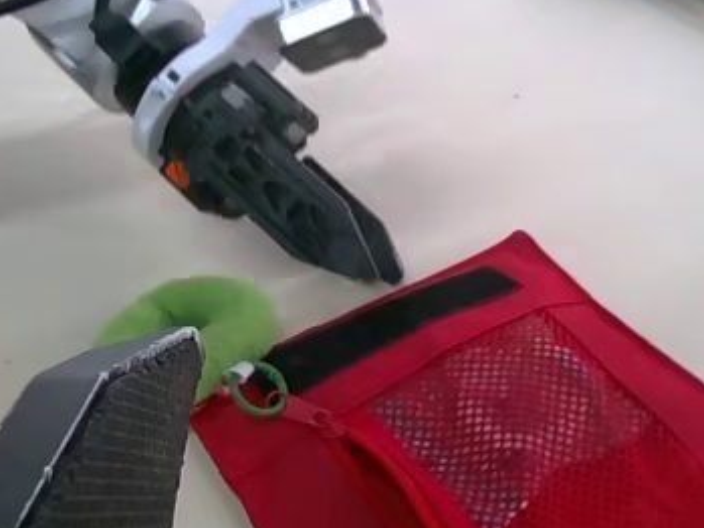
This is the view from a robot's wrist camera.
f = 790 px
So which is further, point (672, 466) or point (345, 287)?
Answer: Point (345, 287).
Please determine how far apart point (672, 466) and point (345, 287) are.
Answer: 6.0 inches.
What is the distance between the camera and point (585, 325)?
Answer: 12.9 inches.
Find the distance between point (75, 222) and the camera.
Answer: 14.3 inches.
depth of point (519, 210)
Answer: 15.4 inches.
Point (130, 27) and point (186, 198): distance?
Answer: 3.0 inches.
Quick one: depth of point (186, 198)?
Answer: 13.6 inches.
